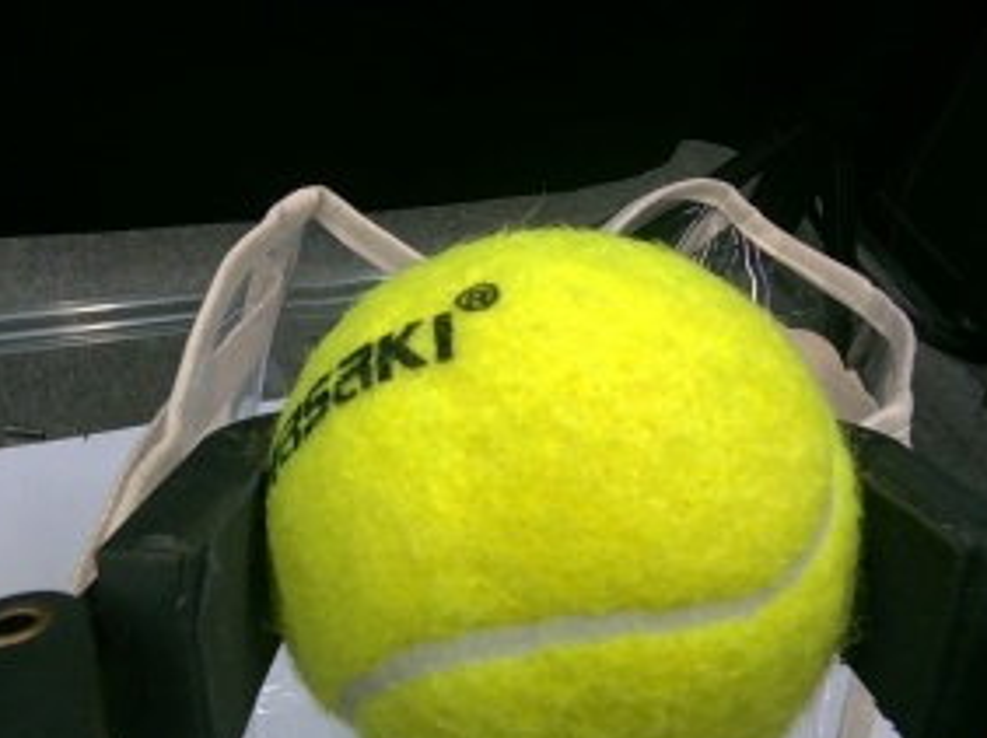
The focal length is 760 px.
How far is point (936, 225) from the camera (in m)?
1.430
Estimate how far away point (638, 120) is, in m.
1.358
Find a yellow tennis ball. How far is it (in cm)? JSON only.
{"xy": [561, 526], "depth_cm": 6.3}
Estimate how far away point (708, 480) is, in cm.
6.4
